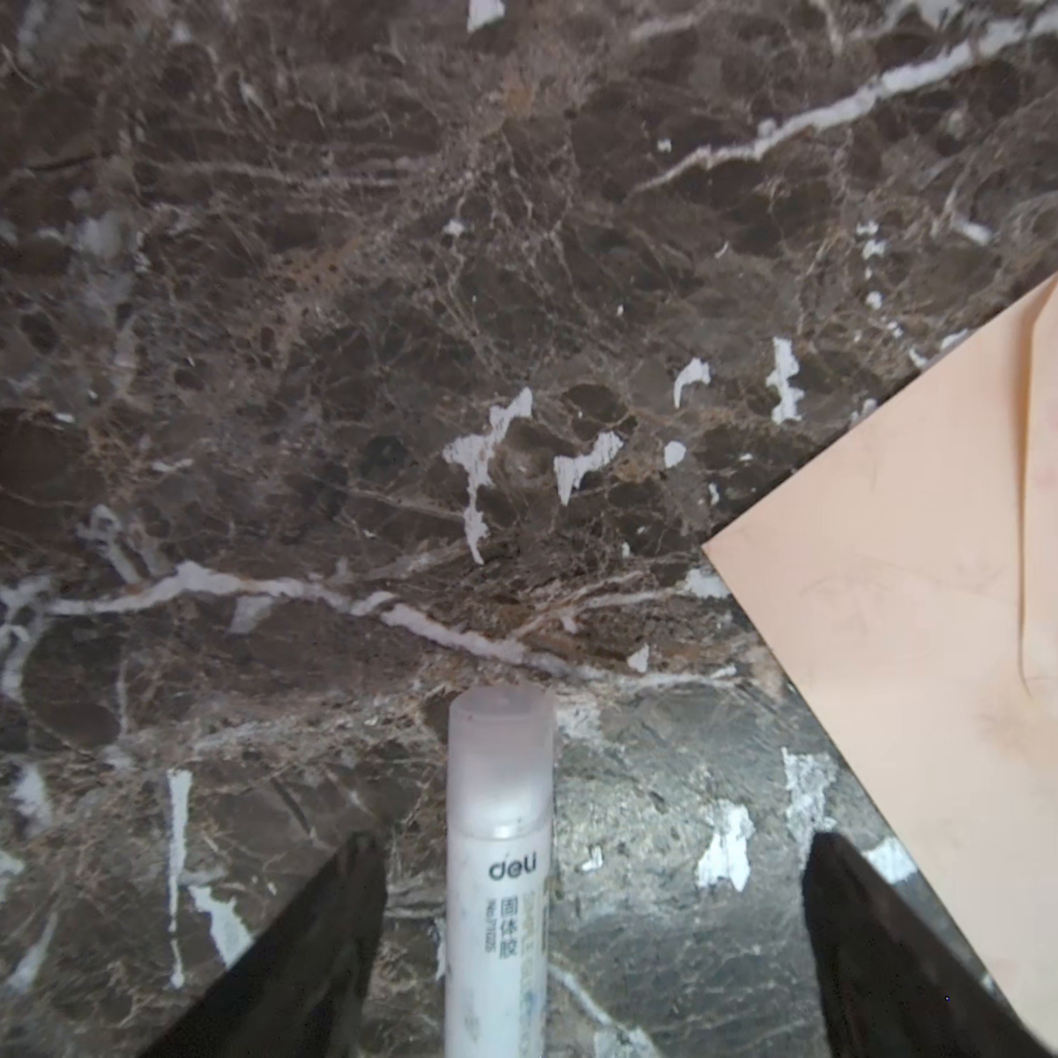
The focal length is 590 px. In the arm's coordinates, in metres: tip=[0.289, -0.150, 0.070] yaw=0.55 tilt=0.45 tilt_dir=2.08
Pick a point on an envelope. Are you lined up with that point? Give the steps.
Envelope: at (999, 597)
Where the gripper would land: (582, 729)
Offset right in the image ≈ 0.109 m
Offset up in the image ≈ 0.033 m
Image right, in the arm's axes = (cos(yaw), sin(yaw)) = (cos(0.55), sin(0.55)) = (0.853, 0.523)
Image up, in the arm's axes = (-sin(yaw), cos(yaw)) = (-0.523, 0.853)
Move = offset right · image right + offset up · image up = 0.109 · (0.853, 0.523) + 0.033 · (-0.523, 0.853) = (0.076, 0.085) m
Target = tip + move = (0.289, -0.150) + (0.076, 0.085) = (0.365, -0.065) m
Distance to move = √(0.076² + 0.085²) = 0.114 m
Lined up (within 0.02 m)? 0.114 ≥ 0.02, so no
